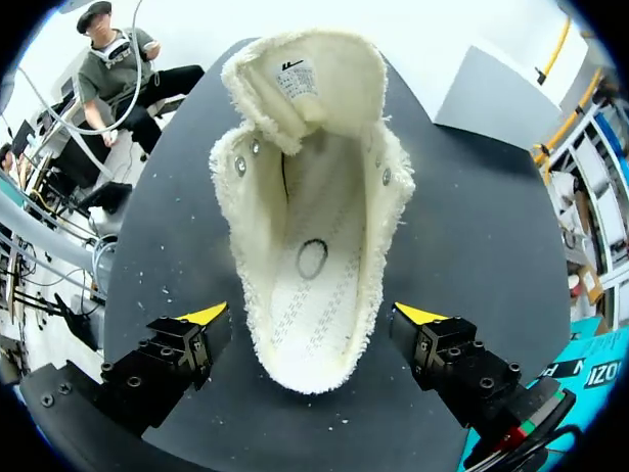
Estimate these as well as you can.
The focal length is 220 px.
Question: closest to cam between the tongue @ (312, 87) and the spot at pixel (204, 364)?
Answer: Looks like the spot at pixel (204, 364).

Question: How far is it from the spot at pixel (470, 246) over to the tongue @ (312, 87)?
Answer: That's roughly 8.0 inches.

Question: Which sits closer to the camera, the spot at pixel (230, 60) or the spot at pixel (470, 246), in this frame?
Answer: The spot at pixel (230, 60) is nearer the lens.

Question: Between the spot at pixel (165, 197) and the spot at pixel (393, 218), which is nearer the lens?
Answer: The spot at pixel (393, 218) is closer to the camera.

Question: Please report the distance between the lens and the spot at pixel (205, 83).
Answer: Maybe 11.3 inches.

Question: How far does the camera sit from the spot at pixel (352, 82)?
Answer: Around 3.9 inches.

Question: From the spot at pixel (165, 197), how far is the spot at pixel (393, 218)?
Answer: ~8.9 inches

